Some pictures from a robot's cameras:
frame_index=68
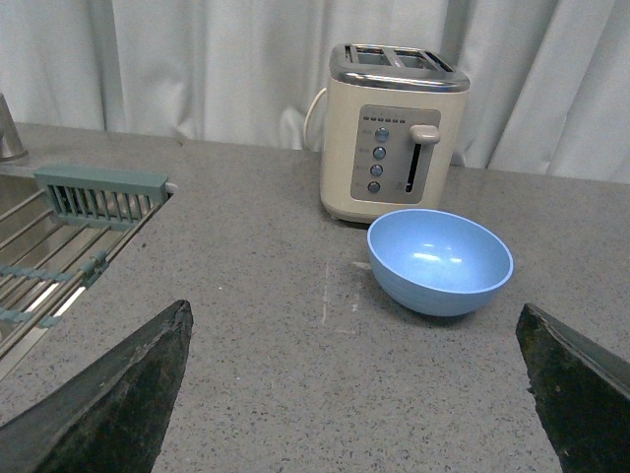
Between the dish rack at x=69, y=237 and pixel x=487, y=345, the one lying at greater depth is the dish rack at x=69, y=237.
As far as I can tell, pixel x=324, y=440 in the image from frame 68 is 265 mm from the camera.
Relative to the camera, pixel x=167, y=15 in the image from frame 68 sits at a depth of 630 mm.
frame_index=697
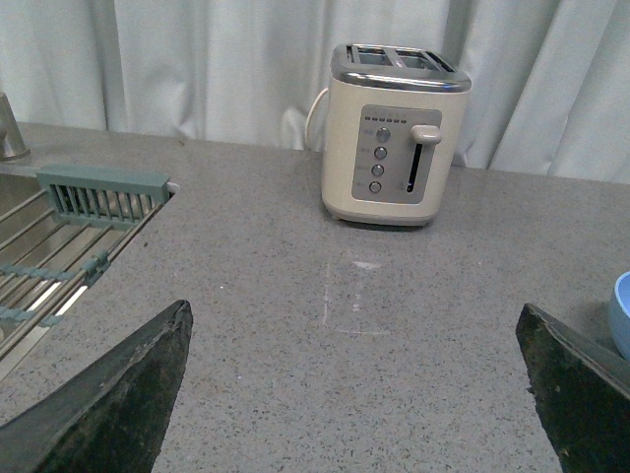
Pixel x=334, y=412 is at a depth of 284 mm.
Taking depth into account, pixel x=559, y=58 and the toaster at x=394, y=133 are 347 mm apart.
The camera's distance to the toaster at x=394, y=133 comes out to 420 mm.
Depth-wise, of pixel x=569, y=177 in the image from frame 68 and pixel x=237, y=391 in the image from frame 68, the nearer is pixel x=237, y=391 in the image from frame 68.
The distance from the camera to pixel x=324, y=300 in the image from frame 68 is 386 mm.
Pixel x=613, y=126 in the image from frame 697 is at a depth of 631 mm.
